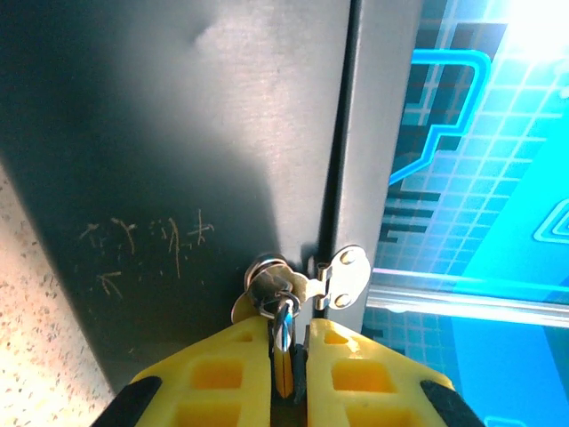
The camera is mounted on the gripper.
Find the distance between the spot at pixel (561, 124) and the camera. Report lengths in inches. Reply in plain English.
I'd say 18 in.
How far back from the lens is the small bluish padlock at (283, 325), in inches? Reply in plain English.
I'd say 3 in.
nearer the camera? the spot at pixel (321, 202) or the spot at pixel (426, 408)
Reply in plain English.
Closer: the spot at pixel (426, 408)
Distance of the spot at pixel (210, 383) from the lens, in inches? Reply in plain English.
Somewhere near 3 in.
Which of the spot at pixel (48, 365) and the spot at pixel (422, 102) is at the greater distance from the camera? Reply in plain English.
The spot at pixel (422, 102) is more distant.
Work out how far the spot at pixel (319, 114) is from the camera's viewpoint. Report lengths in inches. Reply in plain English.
3 in.
